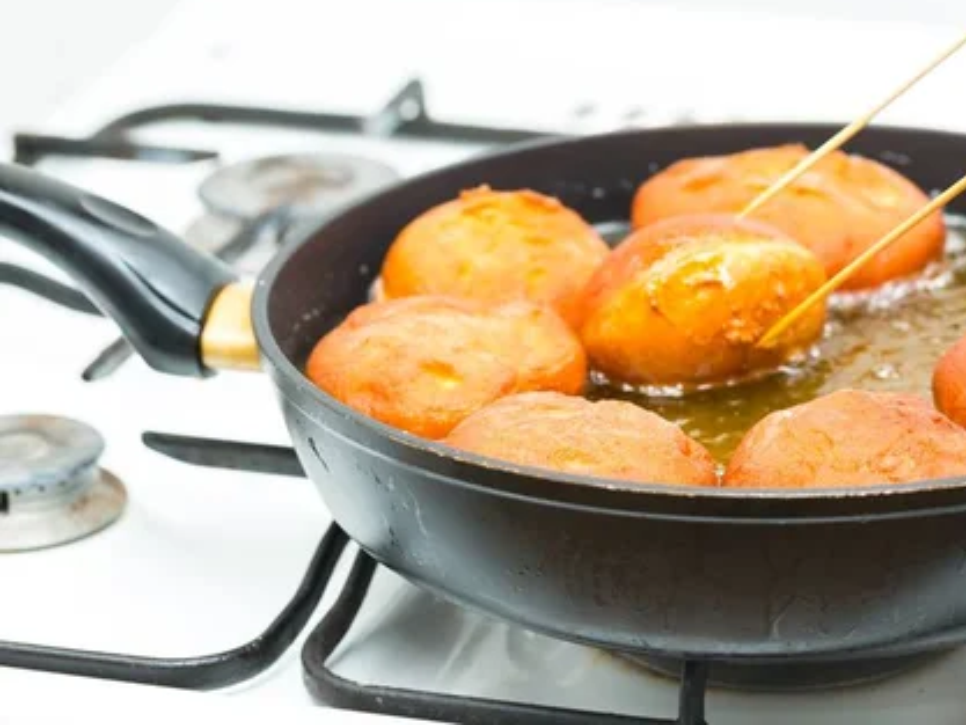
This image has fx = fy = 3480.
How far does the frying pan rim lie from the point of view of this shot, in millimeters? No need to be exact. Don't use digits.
Eight hundred forty-six millimetres.

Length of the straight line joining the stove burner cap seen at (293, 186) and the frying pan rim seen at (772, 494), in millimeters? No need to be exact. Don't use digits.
Four hundred sixteen millimetres.

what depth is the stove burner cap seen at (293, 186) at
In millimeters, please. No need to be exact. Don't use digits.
One thousand two hundred twenty-two millimetres.

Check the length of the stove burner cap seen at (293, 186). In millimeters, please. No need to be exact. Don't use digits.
Sixty-nine millimetres.

